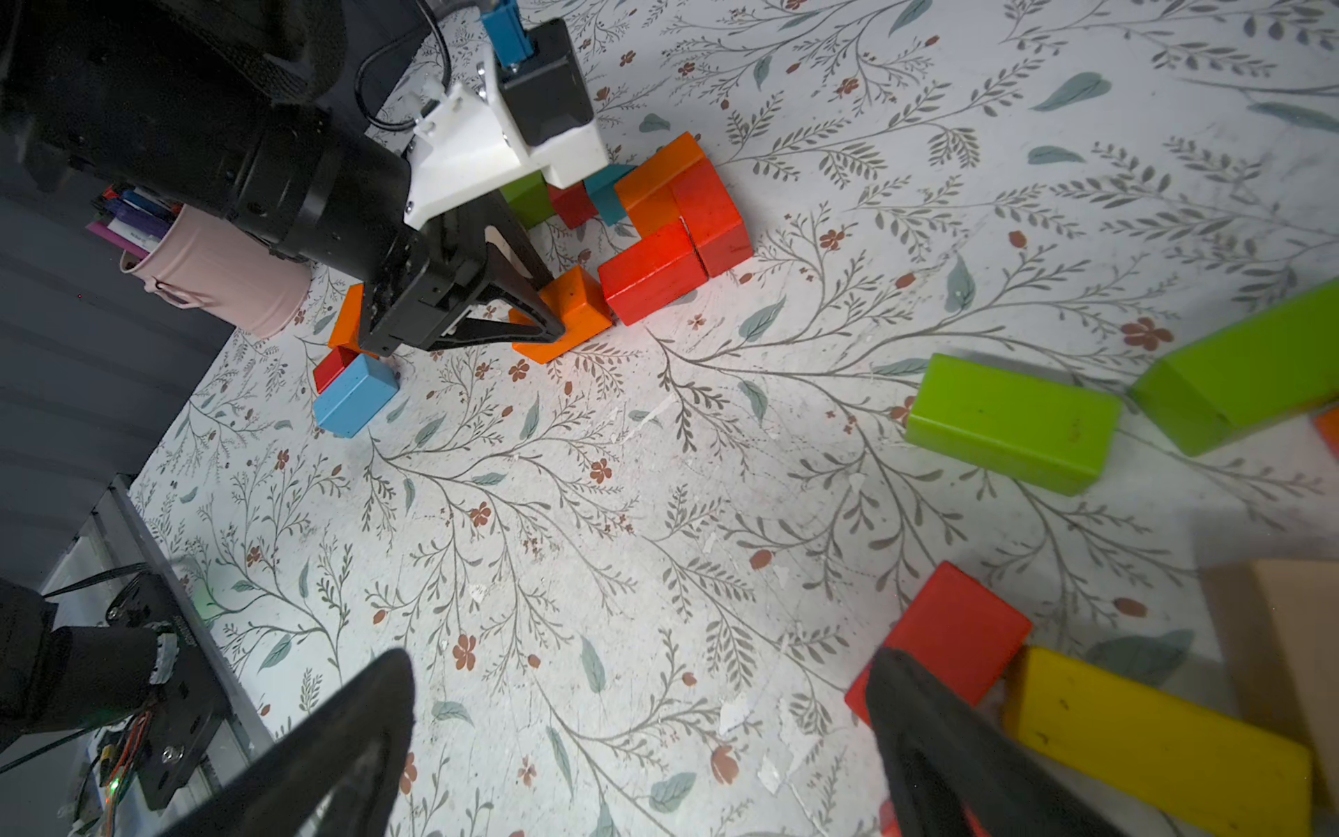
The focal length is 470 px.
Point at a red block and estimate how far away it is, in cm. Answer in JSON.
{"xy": [653, 271], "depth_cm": 27.6}
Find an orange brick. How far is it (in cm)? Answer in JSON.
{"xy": [574, 294], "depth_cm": 29.4}
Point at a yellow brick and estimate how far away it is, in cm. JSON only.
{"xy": [1183, 757], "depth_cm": 13.0}
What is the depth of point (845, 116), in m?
0.298
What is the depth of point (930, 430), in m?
0.191
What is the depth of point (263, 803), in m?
0.060
